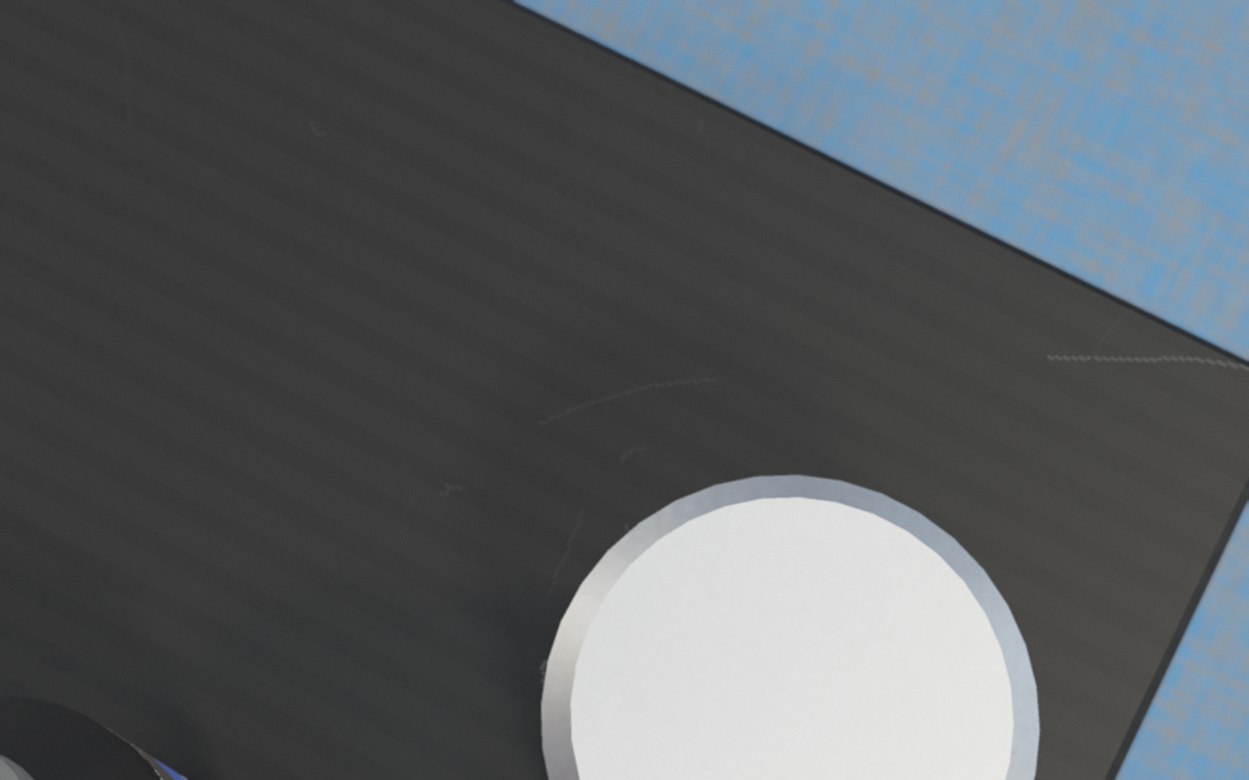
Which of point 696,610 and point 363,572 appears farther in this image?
point 363,572

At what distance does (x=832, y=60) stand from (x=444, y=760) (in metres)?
0.82

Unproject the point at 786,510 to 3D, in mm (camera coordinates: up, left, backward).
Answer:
(-16, -22, -342)

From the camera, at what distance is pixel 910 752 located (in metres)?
0.33

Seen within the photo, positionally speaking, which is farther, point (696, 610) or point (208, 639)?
point (208, 639)

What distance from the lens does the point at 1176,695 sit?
3.786 ft

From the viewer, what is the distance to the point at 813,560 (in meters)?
0.34

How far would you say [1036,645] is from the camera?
18.12 inches

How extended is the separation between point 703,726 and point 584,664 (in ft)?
0.06

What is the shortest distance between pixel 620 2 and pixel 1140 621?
81.9 centimetres

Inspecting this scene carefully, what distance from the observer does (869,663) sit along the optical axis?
1.105 ft

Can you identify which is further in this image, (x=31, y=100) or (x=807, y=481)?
(x=31, y=100)

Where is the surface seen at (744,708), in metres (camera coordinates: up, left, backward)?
(-0.042, -0.016, -0.335)

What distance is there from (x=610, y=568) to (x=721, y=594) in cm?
1.5

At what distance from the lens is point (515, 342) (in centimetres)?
47.5

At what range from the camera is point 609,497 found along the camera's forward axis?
468 mm

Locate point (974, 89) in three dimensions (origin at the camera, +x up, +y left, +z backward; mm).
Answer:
(145, -168, -1229)

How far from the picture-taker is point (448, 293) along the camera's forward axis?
1.567 ft

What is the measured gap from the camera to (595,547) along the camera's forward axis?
1.526ft
